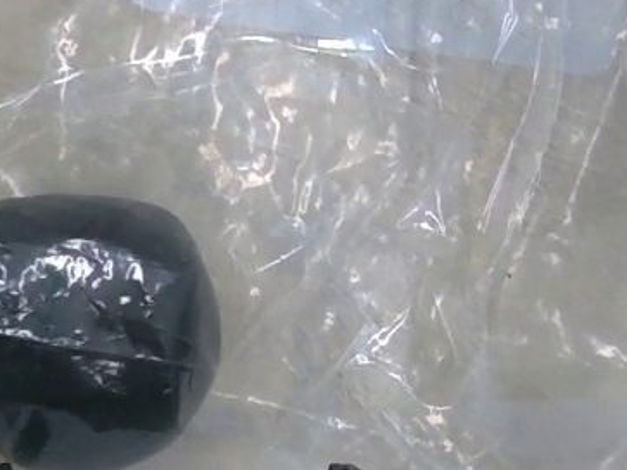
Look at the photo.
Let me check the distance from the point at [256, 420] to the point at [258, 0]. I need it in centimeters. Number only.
10.9
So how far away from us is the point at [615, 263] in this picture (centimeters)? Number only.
21.4
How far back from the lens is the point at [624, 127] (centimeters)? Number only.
21.1
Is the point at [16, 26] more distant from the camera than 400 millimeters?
no
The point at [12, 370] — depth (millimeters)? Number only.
133
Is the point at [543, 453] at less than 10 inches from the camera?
yes
